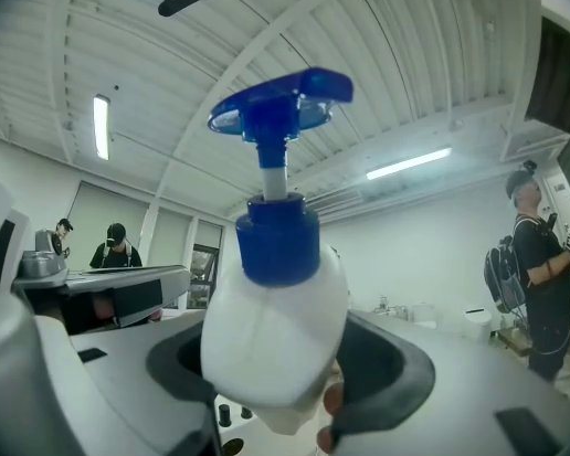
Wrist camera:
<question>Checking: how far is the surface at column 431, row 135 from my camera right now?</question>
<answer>1.599 m</answer>
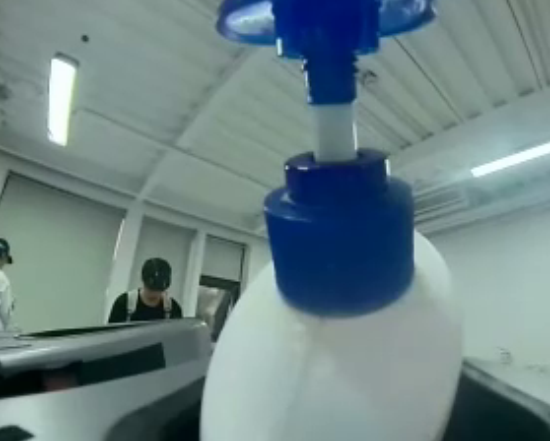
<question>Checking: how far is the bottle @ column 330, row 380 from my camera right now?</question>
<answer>0.059 m</answer>
